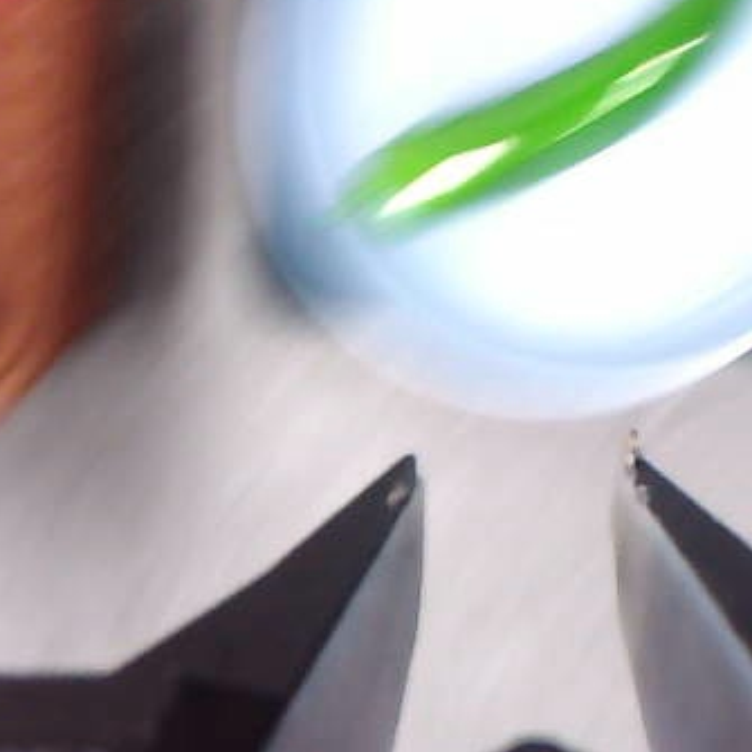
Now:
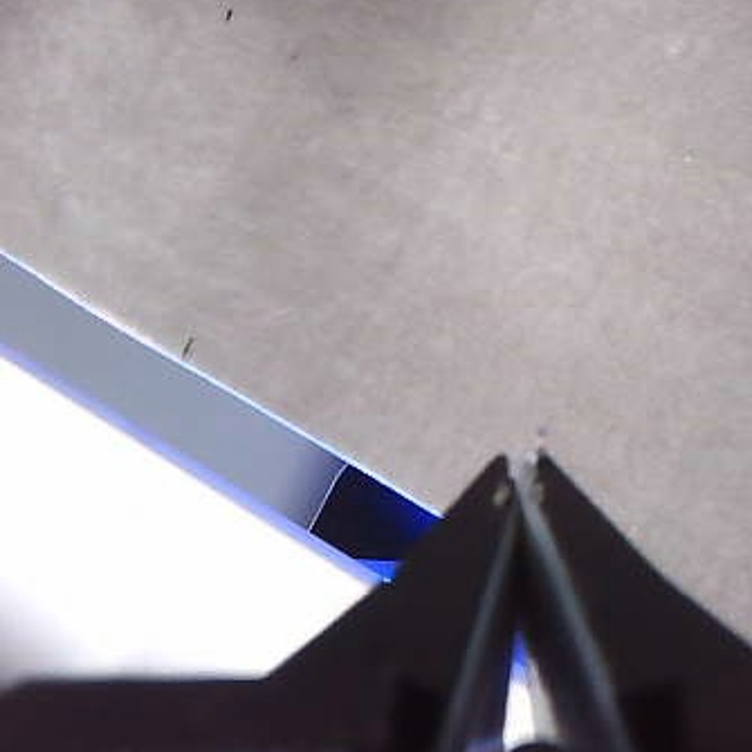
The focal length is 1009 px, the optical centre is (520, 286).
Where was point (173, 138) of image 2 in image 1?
out of view
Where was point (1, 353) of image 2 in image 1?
out of view
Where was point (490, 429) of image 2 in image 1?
out of view
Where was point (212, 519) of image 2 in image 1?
out of view
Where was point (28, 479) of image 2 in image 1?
out of view
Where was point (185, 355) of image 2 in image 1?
out of view
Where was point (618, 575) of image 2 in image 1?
on the gripper
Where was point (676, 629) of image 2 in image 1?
on the gripper
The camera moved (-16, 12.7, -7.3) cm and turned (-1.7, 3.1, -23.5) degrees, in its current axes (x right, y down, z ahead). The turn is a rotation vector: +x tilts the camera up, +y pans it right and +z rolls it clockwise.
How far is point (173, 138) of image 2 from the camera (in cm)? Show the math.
In image 1: out of view, so can't triangulate
Estimated depth ≈ 47.9 cm
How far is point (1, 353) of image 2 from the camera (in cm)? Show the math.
In image 1: out of view, so can't triangulate
Estimated depth ≈ 48.6 cm
